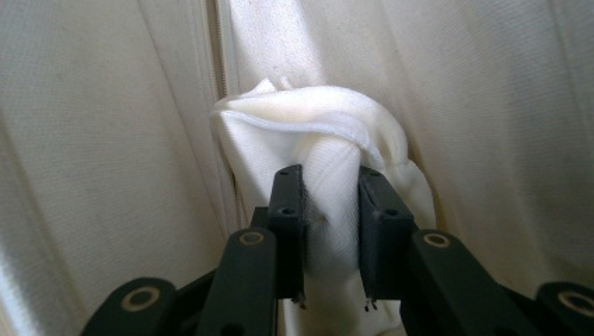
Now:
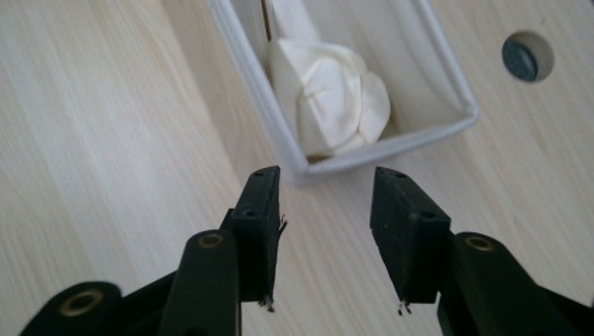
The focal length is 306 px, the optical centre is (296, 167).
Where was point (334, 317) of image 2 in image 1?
out of view
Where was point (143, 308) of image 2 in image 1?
on the gripper
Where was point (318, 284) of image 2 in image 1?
out of view
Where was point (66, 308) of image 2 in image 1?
on the gripper
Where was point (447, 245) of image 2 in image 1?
on the gripper
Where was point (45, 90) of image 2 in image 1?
out of view
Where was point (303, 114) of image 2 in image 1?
hidden
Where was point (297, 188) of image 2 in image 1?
hidden
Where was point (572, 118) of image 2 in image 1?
out of view
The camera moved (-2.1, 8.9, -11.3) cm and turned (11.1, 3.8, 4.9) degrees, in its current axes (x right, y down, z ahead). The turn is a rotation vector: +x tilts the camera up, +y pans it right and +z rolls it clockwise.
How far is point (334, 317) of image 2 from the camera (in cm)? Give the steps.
In image 1: out of view, so can't triangulate
Estimated depth ≈ 23.9 cm
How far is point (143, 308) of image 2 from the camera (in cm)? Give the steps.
In image 1: it moves with the camera, so can't triangulate
Estimated depth ≈ 6.1 cm
